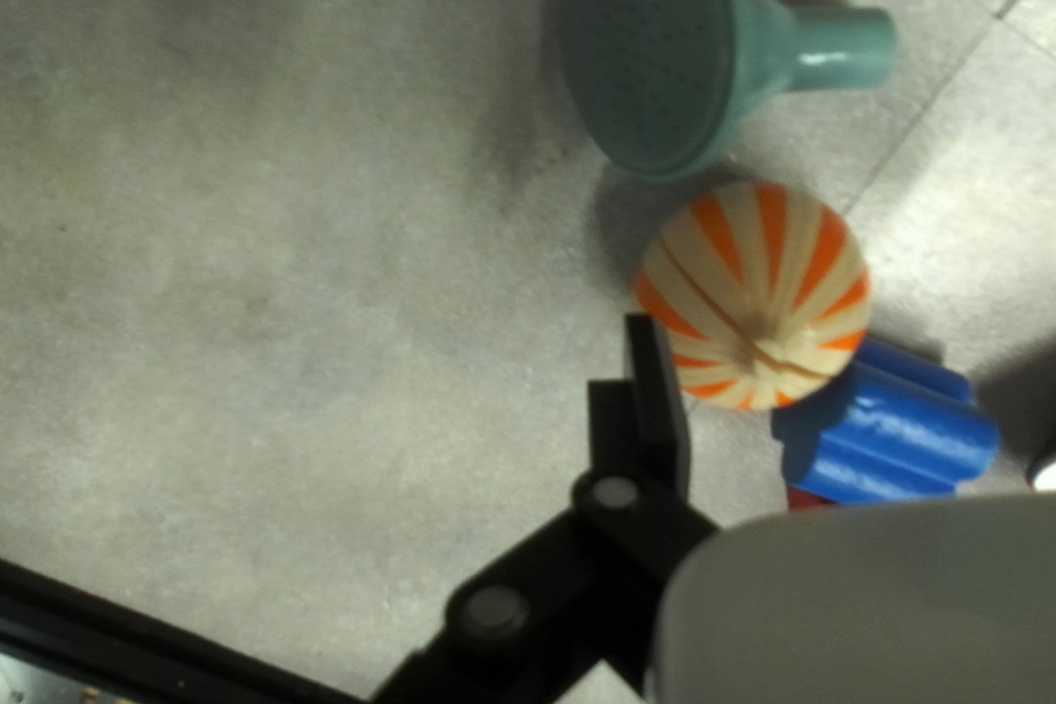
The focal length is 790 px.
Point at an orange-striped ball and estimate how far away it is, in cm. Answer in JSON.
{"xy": [753, 274], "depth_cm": 16.3}
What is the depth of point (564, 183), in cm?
19.4
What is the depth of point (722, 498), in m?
0.243
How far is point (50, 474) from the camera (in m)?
0.240
